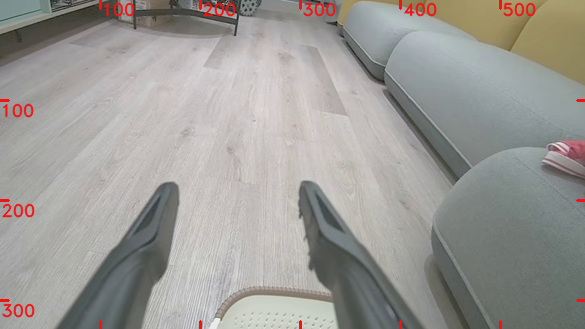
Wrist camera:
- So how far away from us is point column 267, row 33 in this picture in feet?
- approx. 8.4 feet
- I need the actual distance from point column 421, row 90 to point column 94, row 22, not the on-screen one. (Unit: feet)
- approx. 6.8 feet
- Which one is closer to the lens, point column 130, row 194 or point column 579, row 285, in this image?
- point column 579, row 285
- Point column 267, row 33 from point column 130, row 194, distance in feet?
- approx. 7.1 feet
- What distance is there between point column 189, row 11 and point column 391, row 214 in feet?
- approx. 7.0 feet
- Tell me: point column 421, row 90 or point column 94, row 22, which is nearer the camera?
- point column 421, row 90
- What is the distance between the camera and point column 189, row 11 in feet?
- approx. 7.3 feet
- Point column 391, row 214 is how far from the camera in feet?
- approx. 3.1 feet
